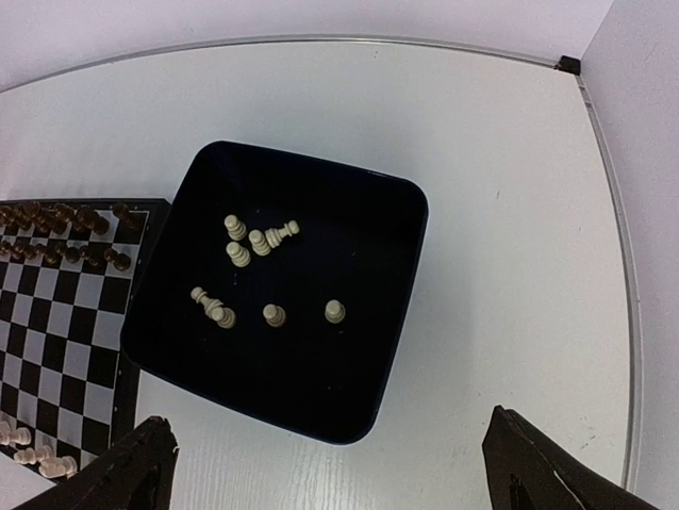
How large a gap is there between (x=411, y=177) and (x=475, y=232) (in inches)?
2.95

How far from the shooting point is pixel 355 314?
279 mm

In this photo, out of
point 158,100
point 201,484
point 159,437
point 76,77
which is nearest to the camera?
point 159,437

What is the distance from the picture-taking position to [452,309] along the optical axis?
279 millimetres

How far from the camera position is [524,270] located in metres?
0.286

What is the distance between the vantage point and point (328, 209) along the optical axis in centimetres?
29.5

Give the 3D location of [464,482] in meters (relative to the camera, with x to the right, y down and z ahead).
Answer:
(0.097, 0.175, 0.234)

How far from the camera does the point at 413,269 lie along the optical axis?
23.1cm

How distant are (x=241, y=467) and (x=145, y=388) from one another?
104 mm

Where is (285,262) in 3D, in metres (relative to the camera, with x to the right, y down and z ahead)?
(-0.044, 0.006, 0.295)

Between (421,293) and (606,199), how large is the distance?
227mm

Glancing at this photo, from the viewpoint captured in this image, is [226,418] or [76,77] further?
[76,77]

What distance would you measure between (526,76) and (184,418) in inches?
19.58

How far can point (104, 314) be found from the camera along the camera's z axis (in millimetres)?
271

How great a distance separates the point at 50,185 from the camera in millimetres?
338

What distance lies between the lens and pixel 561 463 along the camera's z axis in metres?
0.062

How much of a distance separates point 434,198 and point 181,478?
1.052ft

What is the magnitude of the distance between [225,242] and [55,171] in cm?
26.6

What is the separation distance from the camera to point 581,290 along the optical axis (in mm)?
278

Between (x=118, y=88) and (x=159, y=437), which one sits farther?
(x=118, y=88)

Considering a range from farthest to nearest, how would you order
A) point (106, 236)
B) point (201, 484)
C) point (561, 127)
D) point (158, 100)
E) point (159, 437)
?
1. point (158, 100)
2. point (561, 127)
3. point (106, 236)
4. point (201, 484)
5. point (159, 437)

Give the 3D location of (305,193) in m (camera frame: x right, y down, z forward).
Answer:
(-0.027, -0.049, 0.287)
